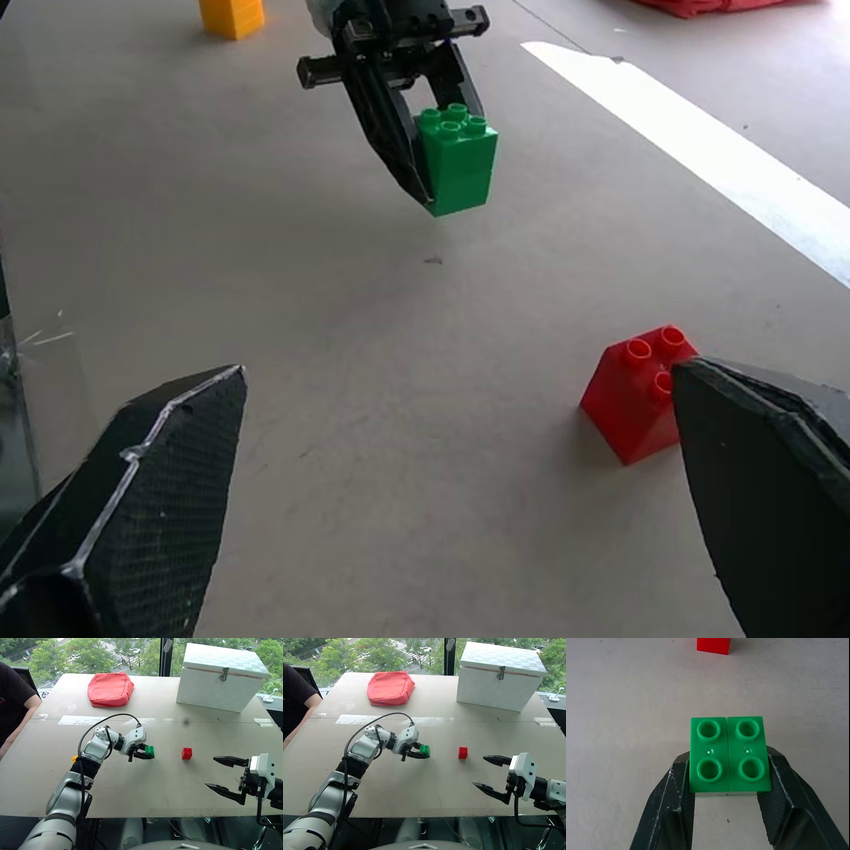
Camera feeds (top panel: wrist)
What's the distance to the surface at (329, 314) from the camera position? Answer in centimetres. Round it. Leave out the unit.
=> 26
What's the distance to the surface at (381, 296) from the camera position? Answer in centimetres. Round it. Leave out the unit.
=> 27
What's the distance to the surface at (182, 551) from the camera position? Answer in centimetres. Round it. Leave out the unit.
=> 7
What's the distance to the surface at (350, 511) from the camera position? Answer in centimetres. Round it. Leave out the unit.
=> 21
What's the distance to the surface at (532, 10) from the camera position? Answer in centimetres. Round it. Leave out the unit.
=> 46
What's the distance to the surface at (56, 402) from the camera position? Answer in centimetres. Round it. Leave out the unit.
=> 23
